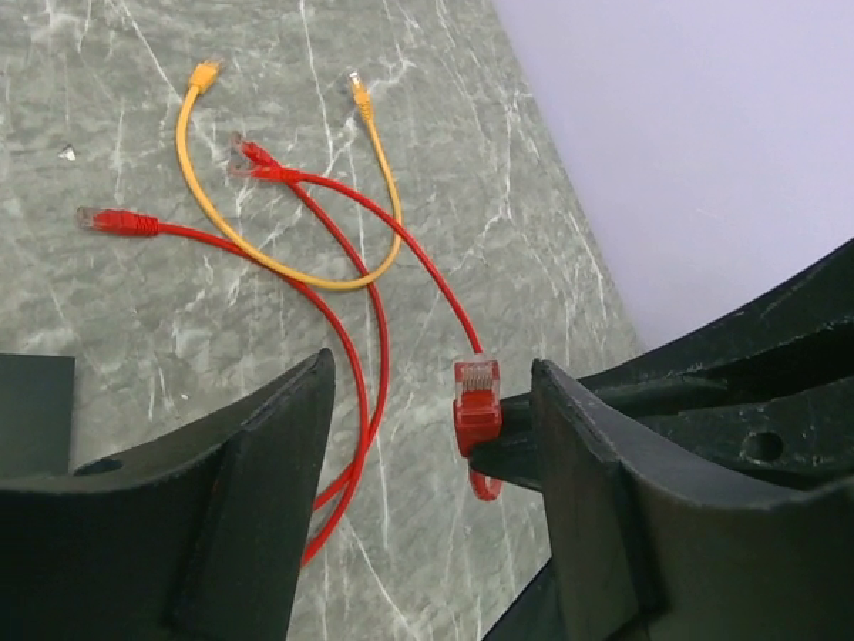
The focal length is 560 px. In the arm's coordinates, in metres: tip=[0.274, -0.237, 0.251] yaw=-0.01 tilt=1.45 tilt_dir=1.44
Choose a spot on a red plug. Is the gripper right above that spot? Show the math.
Red plug: pixel (116, 221)
Spot straight below the gripper: (141, 489)
Error right in the image ≈ -0.058 m
Error up in the image ≈ 0.139 m
Image right, in the arm's axes = (cos(yaw), sin(yaw)) = (cos(-0.01), sin(-0.01)) = (1.000, -0.010)
Image up, in the arm's axes = (-sin(yaw), cos(yaw)) = (0.010, 1.000)
Move = error right * image right + error up * image up = -0.058 * (1.000, -0.010) + 0.139 * (0.010, 1.000) = (-0.057, 0.140) m
New position = tip + move = (0.274, -0.237) + (-0.057, 0.140) = (0.217, -0.097) m
Length of the move = sqrt((-0.057)^2 + 0.140^2) = 0.151 m
Lined up (within 0.02 m)? 0.151 >= 0.02, so no
